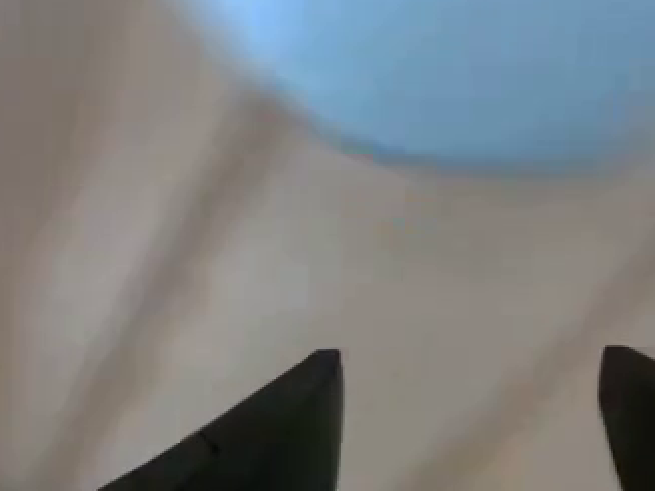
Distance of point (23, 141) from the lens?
0.148 m.

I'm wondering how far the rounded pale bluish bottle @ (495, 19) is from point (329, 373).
0.073 m.

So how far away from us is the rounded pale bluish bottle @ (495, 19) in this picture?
0.120 m.

